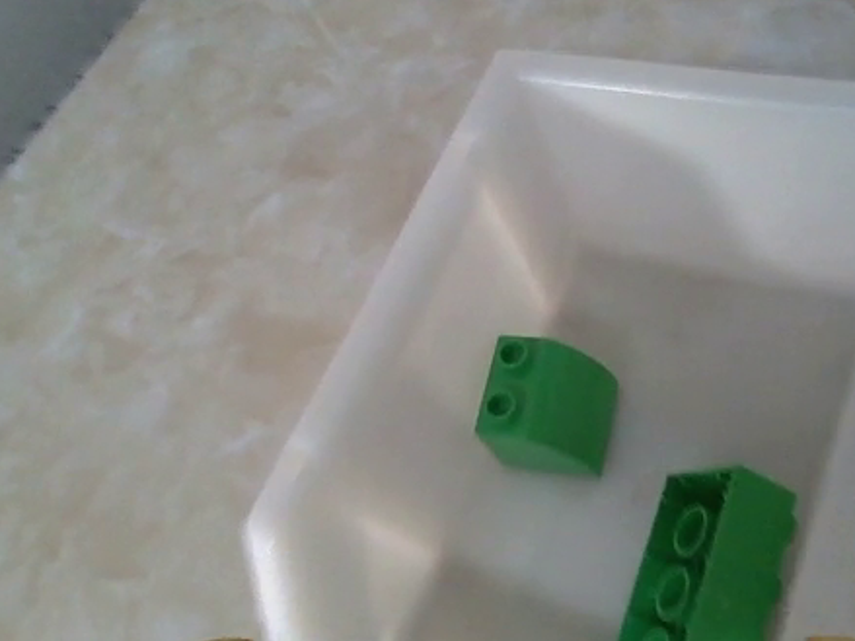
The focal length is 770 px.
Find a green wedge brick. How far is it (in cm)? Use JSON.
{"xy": [548, 406], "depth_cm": 21.5}
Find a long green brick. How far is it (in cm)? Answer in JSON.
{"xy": [702, 606], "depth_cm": 17.3}
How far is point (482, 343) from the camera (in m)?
0.219
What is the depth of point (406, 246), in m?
0.189
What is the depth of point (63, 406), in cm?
30.8
